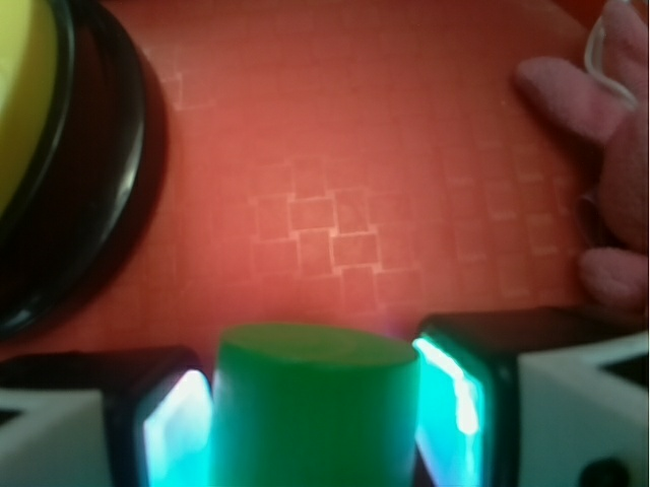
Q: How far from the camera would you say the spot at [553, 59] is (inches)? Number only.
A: 2.7
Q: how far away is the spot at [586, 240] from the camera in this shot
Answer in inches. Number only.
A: 2.8
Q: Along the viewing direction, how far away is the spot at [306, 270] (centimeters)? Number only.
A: 7.1
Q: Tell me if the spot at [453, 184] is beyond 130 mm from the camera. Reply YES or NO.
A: NO
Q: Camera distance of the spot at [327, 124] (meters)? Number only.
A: 0.076
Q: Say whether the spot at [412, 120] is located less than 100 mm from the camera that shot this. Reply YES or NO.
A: YES
